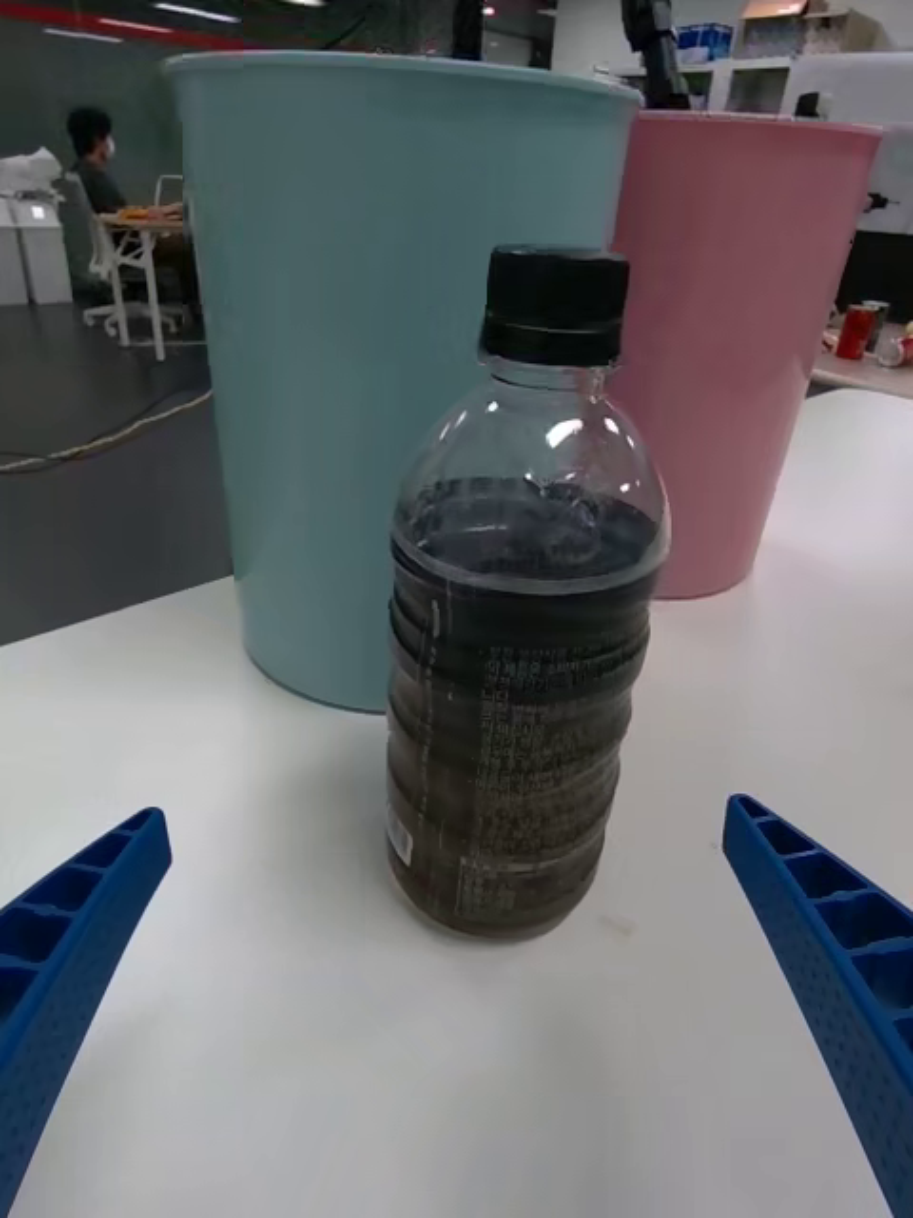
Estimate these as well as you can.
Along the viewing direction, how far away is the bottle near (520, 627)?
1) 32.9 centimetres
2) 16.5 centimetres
2
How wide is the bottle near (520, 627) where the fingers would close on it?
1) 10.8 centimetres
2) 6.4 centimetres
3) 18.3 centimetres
2
